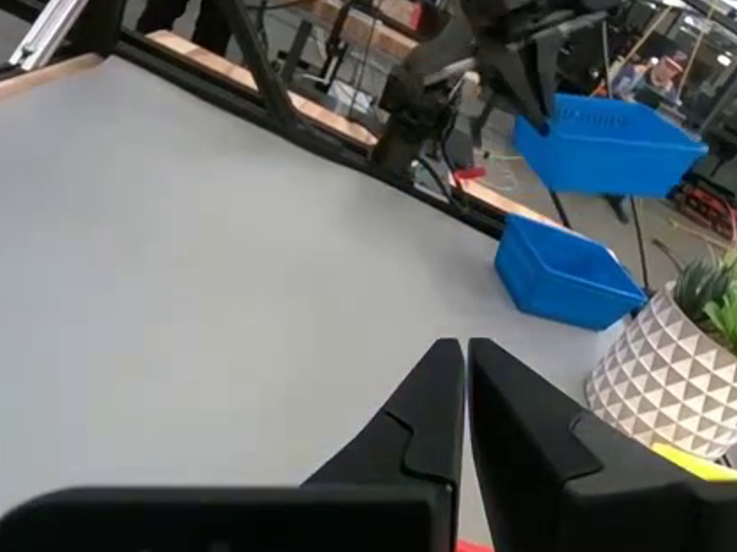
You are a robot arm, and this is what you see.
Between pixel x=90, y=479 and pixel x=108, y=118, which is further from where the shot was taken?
Pixel x=108, y=118, I'd say.
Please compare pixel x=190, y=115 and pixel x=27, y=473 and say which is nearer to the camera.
Pixel x=27, y=473, I think.
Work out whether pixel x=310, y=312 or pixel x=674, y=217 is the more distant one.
My answer is pixel x=674, y=217.
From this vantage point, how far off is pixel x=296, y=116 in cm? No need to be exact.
Roughly 70 centimetres.
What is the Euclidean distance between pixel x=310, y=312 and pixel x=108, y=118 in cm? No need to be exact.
28 centimetres or so.
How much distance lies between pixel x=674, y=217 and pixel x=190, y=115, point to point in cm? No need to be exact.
roughly 430 centimetres
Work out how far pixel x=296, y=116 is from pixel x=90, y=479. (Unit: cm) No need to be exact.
Around 51 centimetres, point to point.
